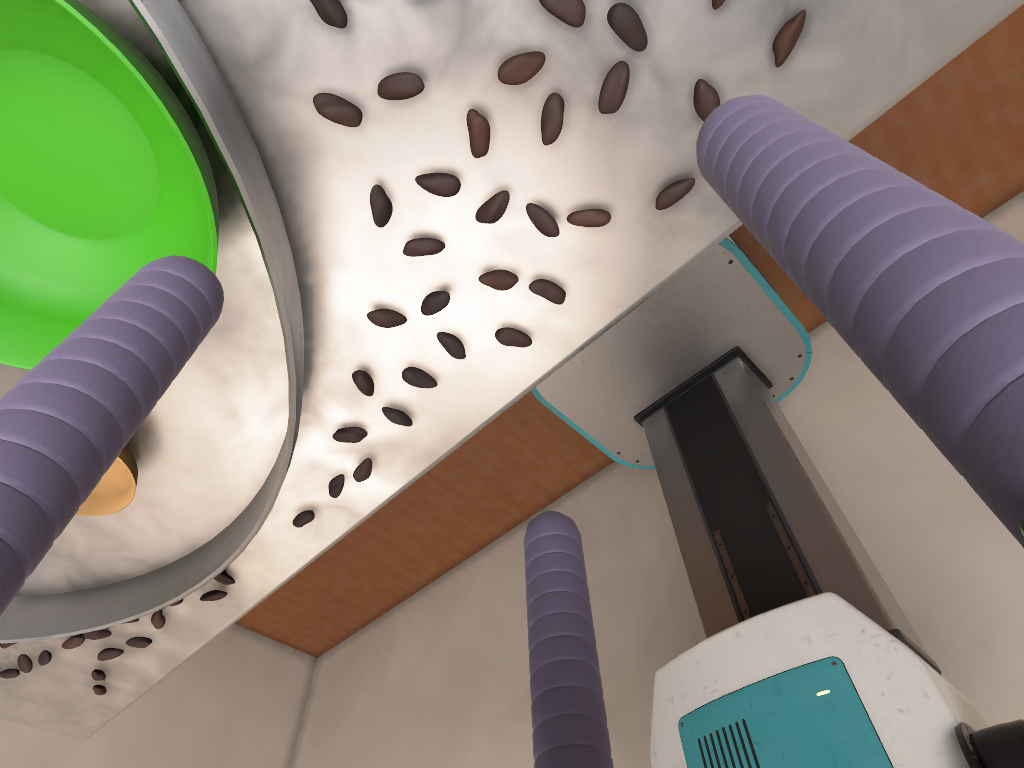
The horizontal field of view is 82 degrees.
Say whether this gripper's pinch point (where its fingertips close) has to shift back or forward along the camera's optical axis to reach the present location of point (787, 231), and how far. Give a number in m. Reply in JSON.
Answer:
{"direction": "back", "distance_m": 0.066}

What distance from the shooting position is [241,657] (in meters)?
2.161

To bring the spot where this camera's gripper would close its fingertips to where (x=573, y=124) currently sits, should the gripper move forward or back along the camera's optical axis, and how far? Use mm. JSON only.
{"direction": "forward", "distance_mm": 274}

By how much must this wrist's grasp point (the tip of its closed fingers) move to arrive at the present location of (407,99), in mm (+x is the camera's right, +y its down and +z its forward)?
(-66, -185, 262)

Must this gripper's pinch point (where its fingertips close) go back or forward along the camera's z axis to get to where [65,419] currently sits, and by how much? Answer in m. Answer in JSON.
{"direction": "back", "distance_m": 0.058}

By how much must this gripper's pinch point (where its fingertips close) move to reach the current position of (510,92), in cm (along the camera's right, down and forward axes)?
(0.4, -18.9, 26.1)

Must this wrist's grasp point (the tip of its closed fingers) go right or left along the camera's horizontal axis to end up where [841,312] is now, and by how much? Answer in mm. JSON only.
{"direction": "right", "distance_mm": 40}

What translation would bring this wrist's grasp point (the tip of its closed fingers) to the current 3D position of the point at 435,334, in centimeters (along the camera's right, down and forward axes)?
(-6.2, -3.3, 37.7)

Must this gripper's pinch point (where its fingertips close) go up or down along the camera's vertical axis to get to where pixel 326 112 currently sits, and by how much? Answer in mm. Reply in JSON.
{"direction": "up", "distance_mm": 172}

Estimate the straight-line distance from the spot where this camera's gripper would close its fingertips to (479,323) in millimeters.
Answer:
374

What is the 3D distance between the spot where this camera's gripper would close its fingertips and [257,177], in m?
0.332

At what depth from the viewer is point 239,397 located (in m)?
0.542

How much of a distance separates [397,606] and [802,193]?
2.293 metres

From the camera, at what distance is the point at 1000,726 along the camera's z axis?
0.474 meters

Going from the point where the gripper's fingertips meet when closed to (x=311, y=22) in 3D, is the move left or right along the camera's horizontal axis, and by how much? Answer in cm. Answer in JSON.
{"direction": "left", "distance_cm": 12.2}

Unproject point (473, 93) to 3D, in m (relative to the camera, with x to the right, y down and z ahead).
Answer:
(-0.026, -0.198, 0.401)

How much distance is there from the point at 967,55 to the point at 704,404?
817mm

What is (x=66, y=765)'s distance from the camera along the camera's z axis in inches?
64.75

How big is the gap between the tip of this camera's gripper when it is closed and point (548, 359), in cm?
39.7

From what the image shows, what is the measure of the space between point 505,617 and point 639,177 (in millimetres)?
1508
